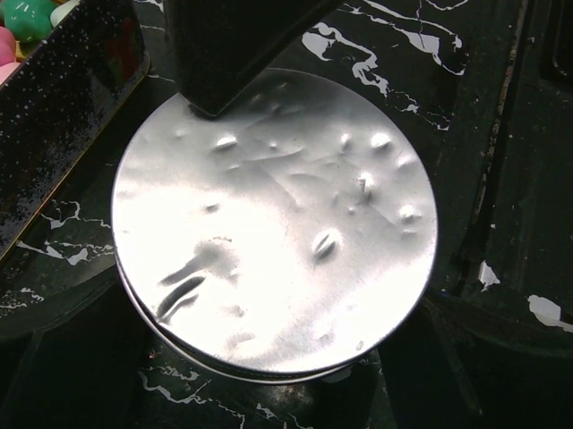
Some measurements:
Operator: From this vantage point, how far off is point [560, 189]?
Robot: It's 0.201 m away.
Operator: How distant is point [313, 66] from point [560, 189]?
Robot: My estimate is 0.139 m.
Operator: please estimate depth for point [330, 113]
Robot: 0.106 m, roughly.
